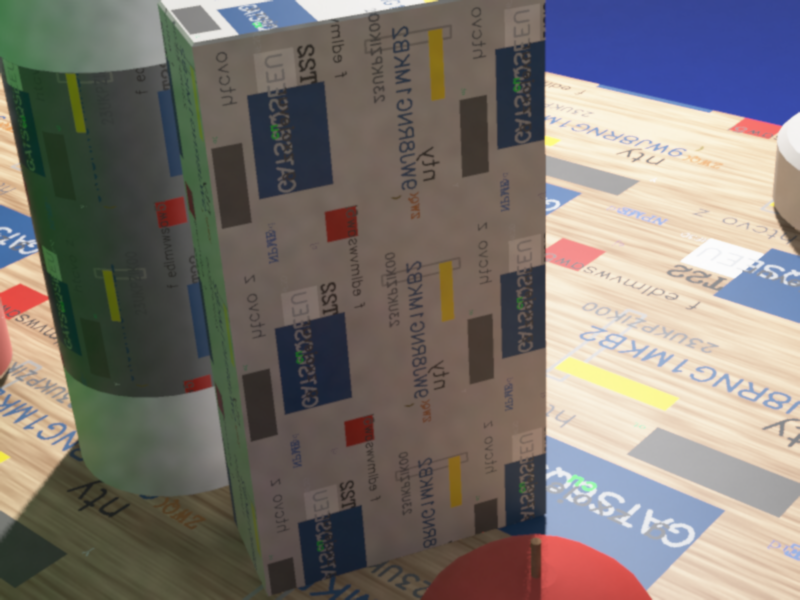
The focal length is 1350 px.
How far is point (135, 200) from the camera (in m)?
0.400
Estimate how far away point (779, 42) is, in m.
3.423
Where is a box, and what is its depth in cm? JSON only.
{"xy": [368, 267], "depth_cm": 36.8}
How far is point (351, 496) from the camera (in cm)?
40.2
